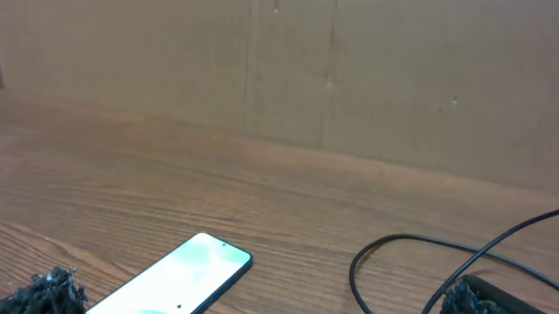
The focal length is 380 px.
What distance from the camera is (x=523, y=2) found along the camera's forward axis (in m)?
0.491

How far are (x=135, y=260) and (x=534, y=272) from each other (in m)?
0.408

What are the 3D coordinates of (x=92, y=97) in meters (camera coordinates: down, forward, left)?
(-0.131, 0.818, 0.413)

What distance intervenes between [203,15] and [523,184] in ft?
1.919

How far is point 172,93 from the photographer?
2.418 ft

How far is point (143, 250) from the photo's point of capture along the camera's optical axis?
15.45 inches

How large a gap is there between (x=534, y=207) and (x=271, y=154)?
0.381 m

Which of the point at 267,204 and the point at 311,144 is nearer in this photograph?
the point at 267,204

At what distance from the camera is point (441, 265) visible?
39.3 cm

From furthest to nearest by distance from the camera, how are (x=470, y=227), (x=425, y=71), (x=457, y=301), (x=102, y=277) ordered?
(x=425, y=71) > (x=470, y=227) > (x=102, y=277) > (x=457, y=301)

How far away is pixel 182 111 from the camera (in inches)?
29.31

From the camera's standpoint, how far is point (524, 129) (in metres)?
0.540

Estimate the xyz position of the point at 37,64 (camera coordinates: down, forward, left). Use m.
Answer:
(-0.213, 0.846, 0.556)

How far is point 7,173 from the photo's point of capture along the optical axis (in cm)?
53.1

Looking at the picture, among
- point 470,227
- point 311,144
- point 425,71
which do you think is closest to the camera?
point 470,227

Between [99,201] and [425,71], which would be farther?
[425,71]

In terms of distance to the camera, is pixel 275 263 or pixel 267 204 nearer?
pixel 275 263

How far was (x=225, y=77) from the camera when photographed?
2.244 feet

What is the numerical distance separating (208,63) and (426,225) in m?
0.460

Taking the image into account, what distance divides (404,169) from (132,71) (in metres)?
0.553

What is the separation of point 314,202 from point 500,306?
42.0 centimetres

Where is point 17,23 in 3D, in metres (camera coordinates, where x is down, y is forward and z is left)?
(-0.300, 0.825, 0.588)

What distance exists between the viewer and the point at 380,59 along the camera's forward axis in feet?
1.896
